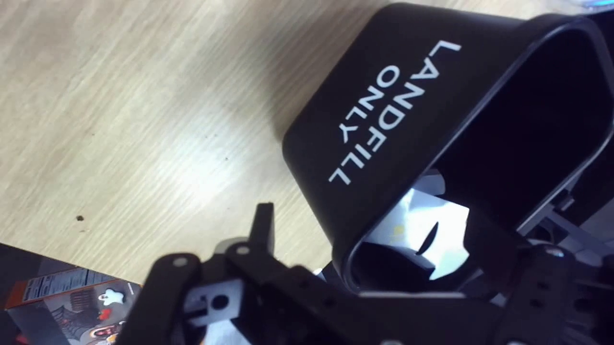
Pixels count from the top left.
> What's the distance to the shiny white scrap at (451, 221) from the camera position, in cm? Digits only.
24.2
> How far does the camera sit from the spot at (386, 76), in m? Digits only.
0.237
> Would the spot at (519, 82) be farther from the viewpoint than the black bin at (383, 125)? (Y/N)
Y
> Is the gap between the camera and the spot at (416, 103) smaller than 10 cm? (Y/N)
N
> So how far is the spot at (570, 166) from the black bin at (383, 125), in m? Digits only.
0.131
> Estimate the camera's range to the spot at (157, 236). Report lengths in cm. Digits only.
34.3
